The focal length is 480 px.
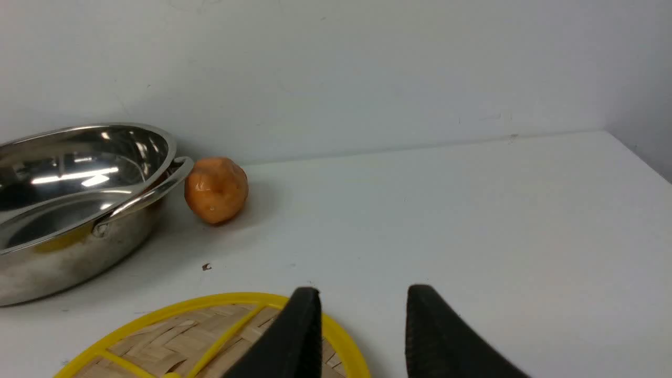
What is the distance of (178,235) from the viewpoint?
0.443 metres

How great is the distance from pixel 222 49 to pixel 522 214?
335 mm

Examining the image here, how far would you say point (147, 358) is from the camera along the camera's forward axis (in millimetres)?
294

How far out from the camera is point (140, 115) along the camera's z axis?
537 millimetres

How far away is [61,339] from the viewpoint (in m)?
0.346

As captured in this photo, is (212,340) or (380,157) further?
(380,157)

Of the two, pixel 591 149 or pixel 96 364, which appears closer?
pixel 96 364

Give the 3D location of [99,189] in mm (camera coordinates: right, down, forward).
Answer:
(-270, -9, 525)

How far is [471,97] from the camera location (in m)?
0.510

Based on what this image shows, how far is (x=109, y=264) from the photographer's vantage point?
402mm

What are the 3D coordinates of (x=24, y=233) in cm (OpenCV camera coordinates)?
(-32.3, 3.6, 48.0)

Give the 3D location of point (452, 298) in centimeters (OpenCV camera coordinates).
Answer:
(7.4, 7.1, 33.3)

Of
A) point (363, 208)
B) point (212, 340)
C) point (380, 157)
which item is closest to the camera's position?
point (212, 340)

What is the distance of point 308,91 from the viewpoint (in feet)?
1.686

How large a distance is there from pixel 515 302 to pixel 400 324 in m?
0.080

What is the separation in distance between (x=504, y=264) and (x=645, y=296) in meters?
0.090

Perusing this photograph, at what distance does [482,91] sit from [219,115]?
28.9 centimetres

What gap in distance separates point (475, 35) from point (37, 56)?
0.454 meters

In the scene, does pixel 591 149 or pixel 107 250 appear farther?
pixel 591 149

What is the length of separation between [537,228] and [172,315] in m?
0.290

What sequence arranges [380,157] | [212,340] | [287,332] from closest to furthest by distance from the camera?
[287,332], [212,340], [380,157]

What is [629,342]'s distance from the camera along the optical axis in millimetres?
285

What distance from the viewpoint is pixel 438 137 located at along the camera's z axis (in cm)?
53.8
